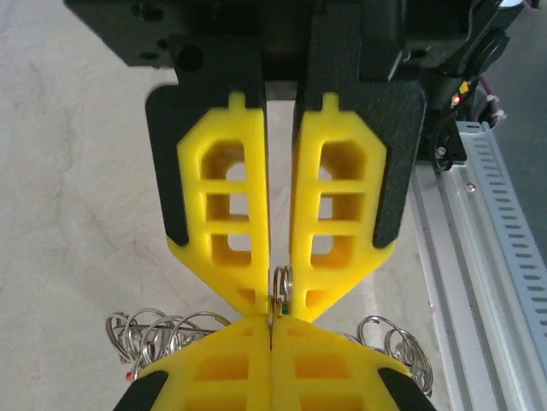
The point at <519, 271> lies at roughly 13.1 inches from the camera.
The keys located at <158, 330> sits 11.0 inches from the camera.
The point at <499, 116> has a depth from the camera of 17.0 inches.
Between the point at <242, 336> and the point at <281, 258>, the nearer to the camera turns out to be the point at <242, 336>.
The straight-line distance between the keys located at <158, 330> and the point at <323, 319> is 5.6 inches.
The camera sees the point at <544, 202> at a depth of 14.8 inches.
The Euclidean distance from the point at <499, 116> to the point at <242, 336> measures 19.3 inches.
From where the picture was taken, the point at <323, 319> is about 11.7 inches away.
